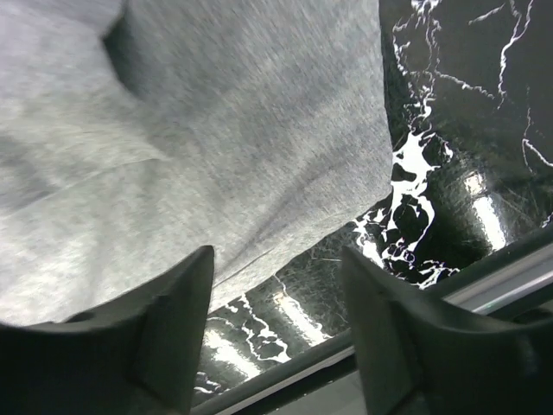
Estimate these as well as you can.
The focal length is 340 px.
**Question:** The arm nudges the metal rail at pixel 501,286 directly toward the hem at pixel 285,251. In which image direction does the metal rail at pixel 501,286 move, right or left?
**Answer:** left

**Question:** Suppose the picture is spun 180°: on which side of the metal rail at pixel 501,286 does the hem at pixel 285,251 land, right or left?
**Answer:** right

